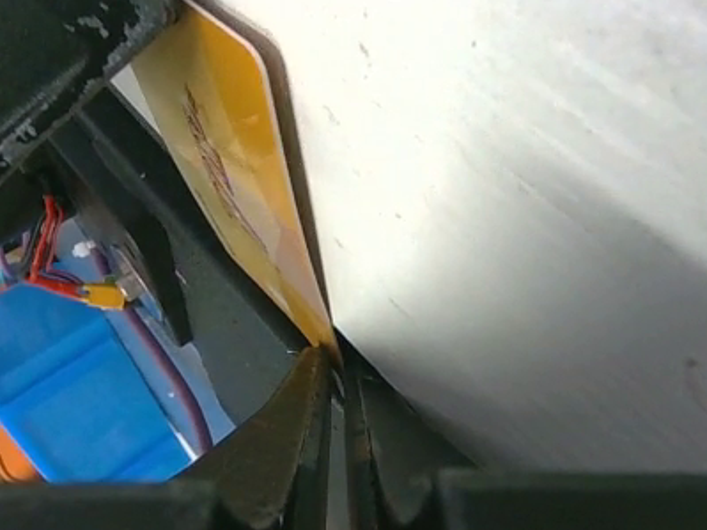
- camera-to-surface at (672, 350) distance: 58 mm
- the surface at (229, 66) vs the surface at (348, 31) nearer camera: the surface at (348, 31)
- the surface at (364, 412) range from camera: 106 mm
- farther item, the surface at (93, 397) vs the surface at (564, 344): the surface at (93, 397)
